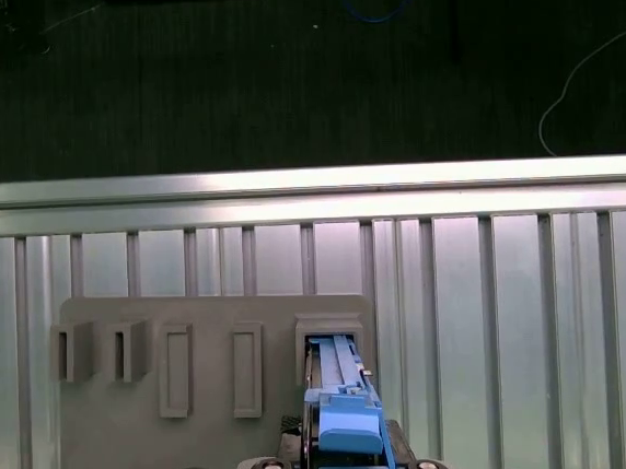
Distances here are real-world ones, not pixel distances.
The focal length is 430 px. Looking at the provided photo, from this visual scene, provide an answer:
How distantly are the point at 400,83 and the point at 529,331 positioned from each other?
38.06 inches

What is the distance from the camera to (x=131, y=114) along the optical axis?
3.737ft

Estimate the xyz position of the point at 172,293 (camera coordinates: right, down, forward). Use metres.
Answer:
(-0.095, 0.040, 0.290)

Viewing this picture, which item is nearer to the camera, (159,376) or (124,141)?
(159,376)

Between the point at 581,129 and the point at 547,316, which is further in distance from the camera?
the point at 581,129

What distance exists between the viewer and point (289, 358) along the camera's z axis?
0.278 metres

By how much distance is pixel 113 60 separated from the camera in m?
1.145

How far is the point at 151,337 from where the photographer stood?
10.97 inches

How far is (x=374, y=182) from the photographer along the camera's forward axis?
29.2 centimetres

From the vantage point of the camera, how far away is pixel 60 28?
1150mm

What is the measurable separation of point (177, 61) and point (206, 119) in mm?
172

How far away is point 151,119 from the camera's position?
1.137 m

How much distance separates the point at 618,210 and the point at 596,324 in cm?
7.8

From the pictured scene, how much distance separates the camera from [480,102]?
1132mm

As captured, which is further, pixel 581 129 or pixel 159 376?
pixel 581 129

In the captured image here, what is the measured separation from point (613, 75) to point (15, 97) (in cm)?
157.3

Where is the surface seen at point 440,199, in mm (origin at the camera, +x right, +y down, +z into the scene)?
(86, -23, 292)

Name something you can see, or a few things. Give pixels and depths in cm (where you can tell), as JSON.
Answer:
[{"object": "slatted metal worktop", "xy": [509, 309], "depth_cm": 28.8}, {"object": "disk", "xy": [338, 391]}]
